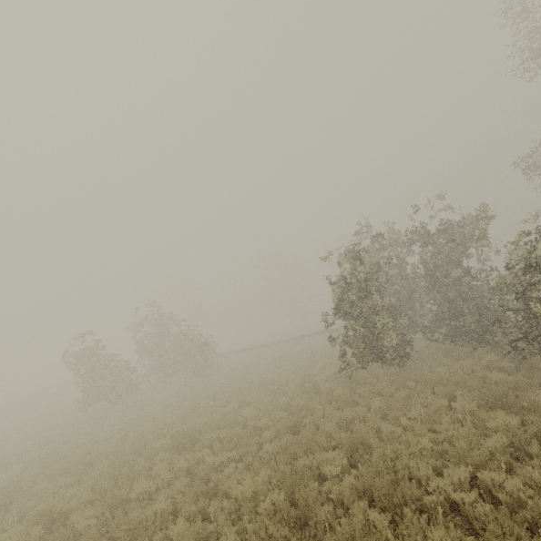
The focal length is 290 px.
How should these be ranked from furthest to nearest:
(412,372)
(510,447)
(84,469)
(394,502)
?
(412,372) > (84,469) > (510,447) > (394,502)

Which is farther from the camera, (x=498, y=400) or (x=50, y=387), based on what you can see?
(x=50, y=387)

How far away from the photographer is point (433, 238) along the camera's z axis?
45.3ft

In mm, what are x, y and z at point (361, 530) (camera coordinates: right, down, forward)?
(1390, 3980, 4424)

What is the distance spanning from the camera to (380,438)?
800 centimetres

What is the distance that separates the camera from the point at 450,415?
8089 millimetres

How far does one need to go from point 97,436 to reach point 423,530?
15198 millimetres

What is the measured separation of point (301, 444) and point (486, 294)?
385 inches

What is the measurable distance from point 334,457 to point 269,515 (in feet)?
6.47

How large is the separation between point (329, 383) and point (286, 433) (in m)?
3.89

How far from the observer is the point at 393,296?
1564 centimetres

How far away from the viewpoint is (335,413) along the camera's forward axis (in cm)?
986

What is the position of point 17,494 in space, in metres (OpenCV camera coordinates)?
(-8.13, 7.22, 9.52)

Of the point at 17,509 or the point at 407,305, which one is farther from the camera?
the point at 407,305

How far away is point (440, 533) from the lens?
13.7 ft

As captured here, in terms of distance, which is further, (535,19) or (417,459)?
(535,19)

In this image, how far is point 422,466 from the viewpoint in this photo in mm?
5980

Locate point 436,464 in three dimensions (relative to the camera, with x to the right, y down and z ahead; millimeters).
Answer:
(3561, 4148, 6164)

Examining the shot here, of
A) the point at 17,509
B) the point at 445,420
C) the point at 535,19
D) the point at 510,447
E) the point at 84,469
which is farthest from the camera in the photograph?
the point at 535,19

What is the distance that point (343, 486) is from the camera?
5956 mm

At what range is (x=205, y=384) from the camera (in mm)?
19187
